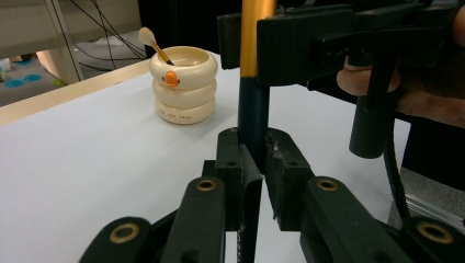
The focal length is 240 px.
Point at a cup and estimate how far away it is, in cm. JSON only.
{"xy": [184, 80], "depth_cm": 33.1}
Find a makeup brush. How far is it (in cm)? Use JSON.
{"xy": [146, 34], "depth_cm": 33.6}
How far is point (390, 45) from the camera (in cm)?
9.0
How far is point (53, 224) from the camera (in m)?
0.243
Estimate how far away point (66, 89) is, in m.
0.481
